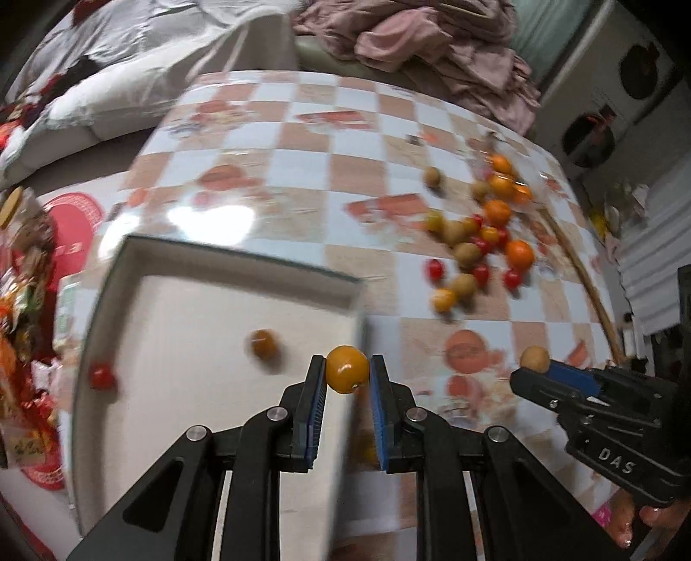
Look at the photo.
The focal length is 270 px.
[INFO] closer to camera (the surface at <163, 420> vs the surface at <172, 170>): The surface at <163, 420>
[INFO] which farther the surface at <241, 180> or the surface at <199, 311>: The surface at <241, 180>
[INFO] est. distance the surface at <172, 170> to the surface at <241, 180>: 95mm
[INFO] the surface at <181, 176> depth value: 233mm
